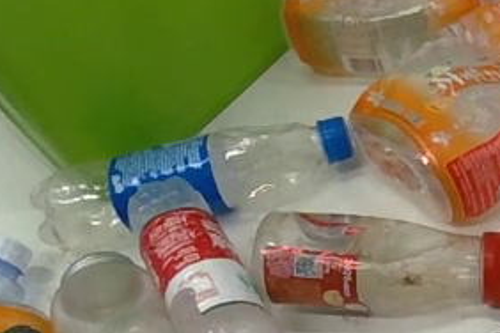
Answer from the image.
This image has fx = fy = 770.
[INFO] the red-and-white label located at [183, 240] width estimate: 0.048 meters
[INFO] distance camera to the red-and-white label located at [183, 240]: 0.454 meters
